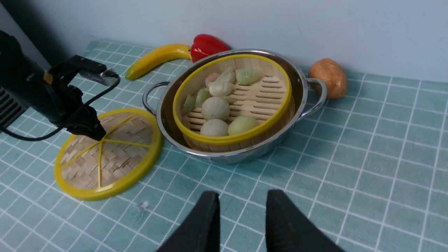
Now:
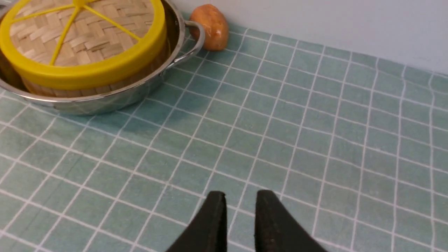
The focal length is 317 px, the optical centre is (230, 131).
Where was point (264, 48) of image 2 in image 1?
[385, 91]
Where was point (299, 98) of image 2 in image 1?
[429, 139]
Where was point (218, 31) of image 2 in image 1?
[338, 83]
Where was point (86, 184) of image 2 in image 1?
[239, 221]
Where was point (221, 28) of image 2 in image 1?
[340, 79]
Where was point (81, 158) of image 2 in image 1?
[232, 199]
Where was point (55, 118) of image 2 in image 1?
[210, 166]
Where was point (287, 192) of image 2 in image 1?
[427, 235]
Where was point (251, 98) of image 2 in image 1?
[377, 141]
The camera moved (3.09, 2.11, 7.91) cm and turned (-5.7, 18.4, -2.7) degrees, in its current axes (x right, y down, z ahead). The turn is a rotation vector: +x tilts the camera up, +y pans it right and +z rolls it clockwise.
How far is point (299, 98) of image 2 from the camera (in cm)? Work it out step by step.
Same point in image 1: (429, 139)
Lens distortion: small
Corrected for the turn = (429, 139) rotated by (5.7, -18.4, 2.7) degrees = (308, 114)
Parallax in y = 114 − 98 = 16 px
Pixels from centre = 114 − 131 = -17 px
Depth = (focal length × move down − pixels from centre × move ahead) ÷ parallax = (317 × 2.11 − (-17) × 7.91) ÷ 16 = (668.87 − (-134.47)) ÷ 16 = 803.34 ÷ 16 = 50.2 cm
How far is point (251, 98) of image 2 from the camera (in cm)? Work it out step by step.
Same point in image 1: (377, 141)
Lens distortion: small
Corrected for the turn = (377, 141) rotated by (5.7, -18.4, 2.7) degrees = (266, 114)
Parallax in y = 114 − 98 = 16 px
Pixels from centre = 114 − 131 = -17 px
Depth = (focal length × move down − pixels from centre × move ahead) ÷ parallax = (317 × 2.11 − (-17) × 7.91) ÷ 16 = (668.87 − (-134.47)) ÷ 16 = 803.34 ÷ 16 = 50.2 cm
